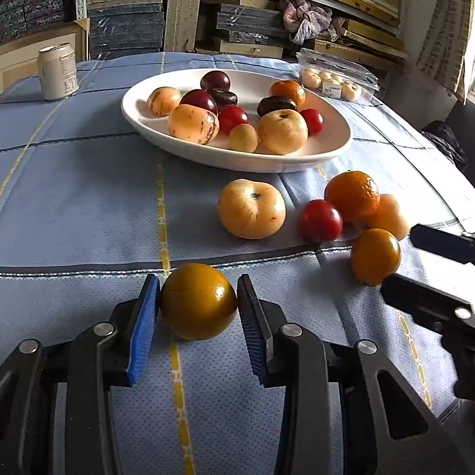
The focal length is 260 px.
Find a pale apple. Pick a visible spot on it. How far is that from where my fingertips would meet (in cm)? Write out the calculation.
Where the fingertips would meet: pixel (198, 283), depth ≈ 13.1 cm
Pale apple: pixel (252, 209), depth ≈ 15.5 cm
Ahead = object depth - fingertip depth = 15.5 - 13.1 = 2.4 cm
Right of the fingertips ≈ 3.2 cm
Down from the fingertips ≈ -3.9 cm
Total distance = sqrt(ahead^2 + right^2 + down^2) = sqrt(2.4^2 + 3.2^2 + (-3.9)^2) = 5.6 cm
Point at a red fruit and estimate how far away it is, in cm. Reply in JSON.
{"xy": [319, 220], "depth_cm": 15.8}
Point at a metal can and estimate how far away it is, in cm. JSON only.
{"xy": [56, 64], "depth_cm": 29.8}
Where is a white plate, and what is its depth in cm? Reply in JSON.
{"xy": [252, 86], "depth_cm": 34.7}
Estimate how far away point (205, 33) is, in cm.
118.6
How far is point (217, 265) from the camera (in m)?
0.159
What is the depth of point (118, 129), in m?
0.268
